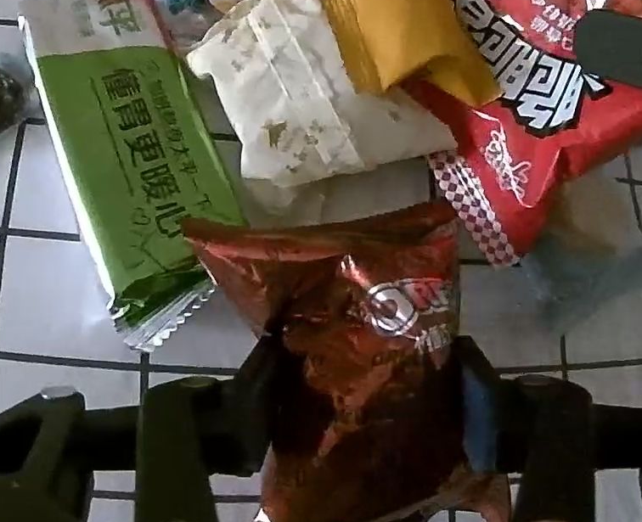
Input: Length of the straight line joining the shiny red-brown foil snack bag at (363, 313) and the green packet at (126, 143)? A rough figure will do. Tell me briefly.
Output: Best guess: 9cm.
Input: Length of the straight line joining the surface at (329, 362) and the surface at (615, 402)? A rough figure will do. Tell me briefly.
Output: Best guess: 14cm.
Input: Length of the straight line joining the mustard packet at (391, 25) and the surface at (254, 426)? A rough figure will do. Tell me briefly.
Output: Best guess: 11cm.
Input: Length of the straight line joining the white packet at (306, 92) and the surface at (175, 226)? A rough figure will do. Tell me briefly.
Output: Best guess: 5cm.
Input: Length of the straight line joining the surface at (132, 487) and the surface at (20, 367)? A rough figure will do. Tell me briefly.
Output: Best guess: 5cm.
